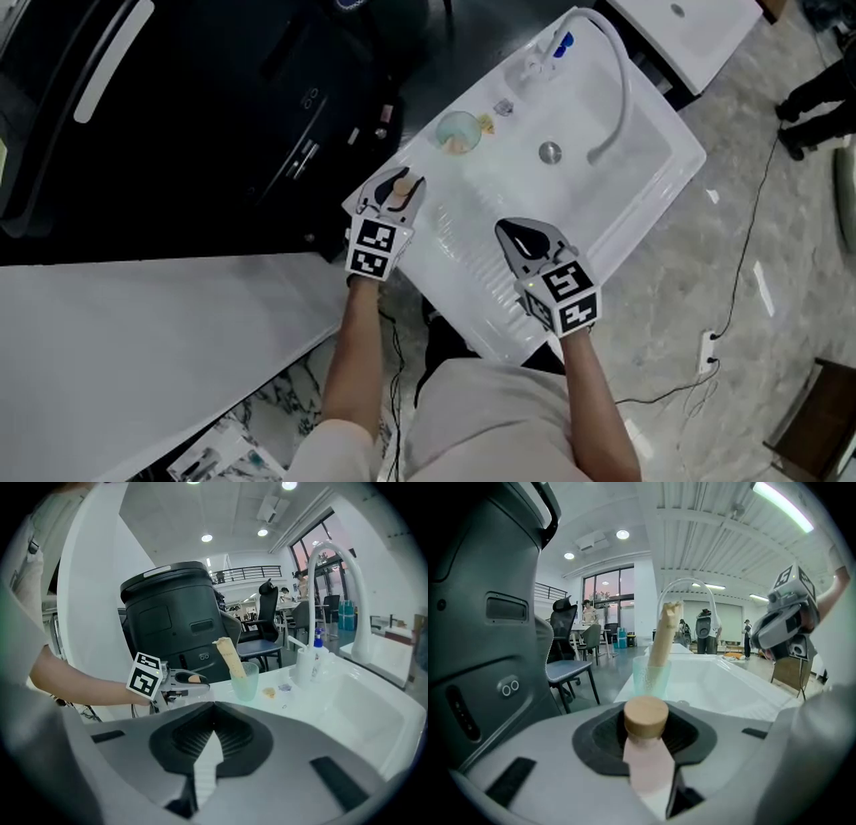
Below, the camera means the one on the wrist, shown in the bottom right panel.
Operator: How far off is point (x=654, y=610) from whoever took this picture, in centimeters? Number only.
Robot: 437
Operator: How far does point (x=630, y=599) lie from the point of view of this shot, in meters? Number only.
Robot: 4.72
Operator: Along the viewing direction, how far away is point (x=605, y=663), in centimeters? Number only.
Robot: 211
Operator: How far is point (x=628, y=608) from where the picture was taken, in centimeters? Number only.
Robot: 483
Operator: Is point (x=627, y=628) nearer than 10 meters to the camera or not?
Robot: Yes.
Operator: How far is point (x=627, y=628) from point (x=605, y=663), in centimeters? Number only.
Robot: 328
